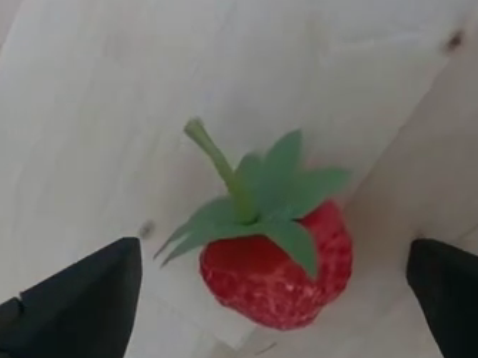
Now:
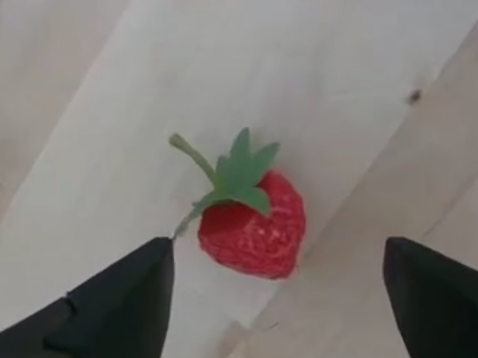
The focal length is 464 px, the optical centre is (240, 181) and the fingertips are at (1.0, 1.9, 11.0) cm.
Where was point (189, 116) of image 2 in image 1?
[147, 83]
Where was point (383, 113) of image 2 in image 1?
[410, 66]
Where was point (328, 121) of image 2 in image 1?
[334, 83]
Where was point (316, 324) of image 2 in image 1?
[324, 344]
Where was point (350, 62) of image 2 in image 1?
out of view
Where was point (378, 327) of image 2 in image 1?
[407, 344]
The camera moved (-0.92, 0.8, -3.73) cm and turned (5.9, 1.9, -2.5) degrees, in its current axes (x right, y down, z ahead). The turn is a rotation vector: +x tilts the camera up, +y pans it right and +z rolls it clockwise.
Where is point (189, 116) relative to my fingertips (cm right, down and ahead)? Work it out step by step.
Same point in image 1: (147, 83)
Lens distortion: small
Without the rotation = (147, 83) rotated by (-5.9, -1.9, 2.5) degrees = (136, 127)
Shift in x = 136 − 189 = -53 px
Pixels from centre = 136 − 240 = -104 px
Depth = (focal length × move right − pixels from centre × move ahead) / shift = (464 × (-0.92) − (-104) × (-3.73)) / (-53) = (-426.88 − 387.92) / (-53) = -814.8 / (-53) = 15.4 cm
Right of the camera = (x − centre x) × depth / focal length = (189 − 240) × 15.4 / 464 = -1.7 cm
Down from the camera = (y − centre y) × depth / focal length = (116 − 181) × 15.4 / 464 = -2.2 cm
Offset = (right, down, depth) − fingertips = (-1.7, -2.2, 15.4) − (1.0, 1.9, 11.0) = (-2.7, -4.1, 4.4) cm
Between the fingers? no
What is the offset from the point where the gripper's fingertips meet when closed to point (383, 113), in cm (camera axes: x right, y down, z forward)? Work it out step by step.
Same point in image 1: (410, 66)
Lens distortion: small
Without the rotation = (410, 66) rotated by (-5.9, -1.9, 2.5) degrees = (393, 124)
Shift in y = 124 − 113 = 11 px
Pixels from centre = 124 − 181 = -57 px
Depth = (focal length × move down − pixels from centre × move ahead) / shift = (464 × 0.8 − (-57) × (-3.73)) / 11 = (371.2 − 212.61) / 11 = 158.59 / 11 = 14.4 cm
Right of the camera = (x − centre x) × depth / focal length = (383 − 240) × 14.4 / 464 = 4.4 cm
Down from the camera = (y − centre y) × depth / focal length = (113 − 181) × 14.4 / 464 = -2.1 cm
Offset = (right, down, depth) − fingertips = (4.4, -2.1, 14.4) − (1.0, 1.9, 11.0) = (3.4, -4.0, 3.4) cm
Between the fingers? no
